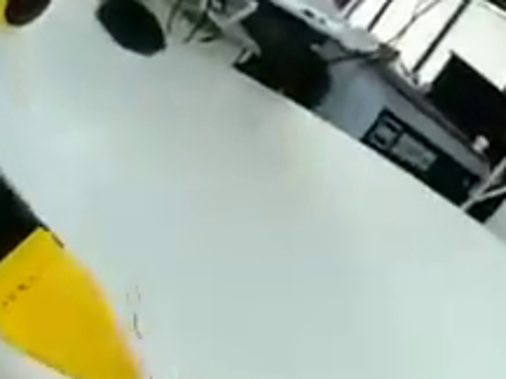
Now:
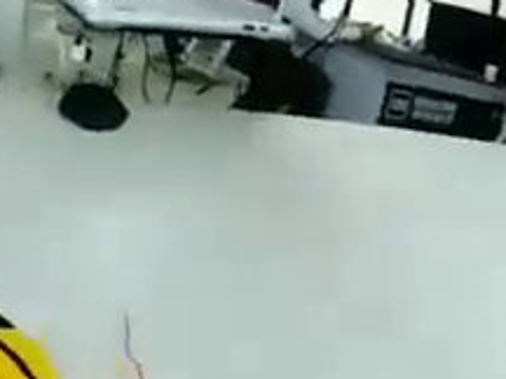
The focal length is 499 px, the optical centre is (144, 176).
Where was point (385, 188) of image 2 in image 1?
[373, 218]
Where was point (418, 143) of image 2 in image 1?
[410, 187]
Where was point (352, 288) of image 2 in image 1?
[331, 309]
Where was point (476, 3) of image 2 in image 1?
[494, 76]
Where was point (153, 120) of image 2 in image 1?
[183, 60]
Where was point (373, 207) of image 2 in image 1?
[361, 233]
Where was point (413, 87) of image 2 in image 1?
[405, 123]
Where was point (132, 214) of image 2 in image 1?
[151, 152]
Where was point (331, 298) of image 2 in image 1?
[313, 311]
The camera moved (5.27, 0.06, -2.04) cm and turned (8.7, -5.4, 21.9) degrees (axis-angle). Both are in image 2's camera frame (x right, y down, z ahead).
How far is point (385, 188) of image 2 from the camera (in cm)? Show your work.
In image 1: (373, 218)
Lens distortion: too large to triangulate
Estimated depth: about 51.7 cm
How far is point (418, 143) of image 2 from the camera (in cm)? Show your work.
In image 1: (410, 187)
Lens distortion: too large to triangulate
Estimated depth: about 73.0 cm
